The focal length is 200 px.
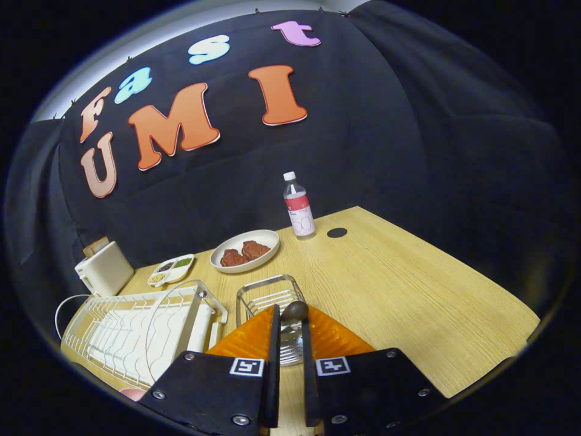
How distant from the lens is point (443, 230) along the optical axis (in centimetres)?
73.1

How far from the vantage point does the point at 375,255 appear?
0.349 meters

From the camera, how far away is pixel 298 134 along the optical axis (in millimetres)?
602

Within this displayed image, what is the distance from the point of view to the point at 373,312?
0.721ft

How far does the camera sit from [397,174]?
2.167 feet

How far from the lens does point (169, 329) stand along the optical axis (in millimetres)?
242

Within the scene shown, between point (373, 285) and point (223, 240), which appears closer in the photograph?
point (373, 285)

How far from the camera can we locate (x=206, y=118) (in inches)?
21.50

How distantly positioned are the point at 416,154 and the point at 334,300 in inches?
27.92

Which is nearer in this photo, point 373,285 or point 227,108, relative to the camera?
point 373,285

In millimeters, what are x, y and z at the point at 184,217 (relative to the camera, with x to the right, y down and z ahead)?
(-387, -5, 652)

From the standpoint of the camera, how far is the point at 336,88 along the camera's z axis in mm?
547

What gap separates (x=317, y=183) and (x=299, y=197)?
20.3cm

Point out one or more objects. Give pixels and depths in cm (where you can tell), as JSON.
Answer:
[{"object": "white dish rack", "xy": [138, 330]}, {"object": "small divided dish", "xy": [171, 269], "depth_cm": 49.3}, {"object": "water bottle", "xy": [298, 206]}, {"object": "spoon", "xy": [295, 311], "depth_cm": 11.5}, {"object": "wire basket", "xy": [266, 297]}, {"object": "white toaster", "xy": [103, 267]}]

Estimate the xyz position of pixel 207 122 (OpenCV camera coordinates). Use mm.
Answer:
(-275, -372, 551)

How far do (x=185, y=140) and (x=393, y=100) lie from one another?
780mm

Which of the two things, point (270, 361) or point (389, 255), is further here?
point (389, 255)

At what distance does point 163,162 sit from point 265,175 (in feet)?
1.257
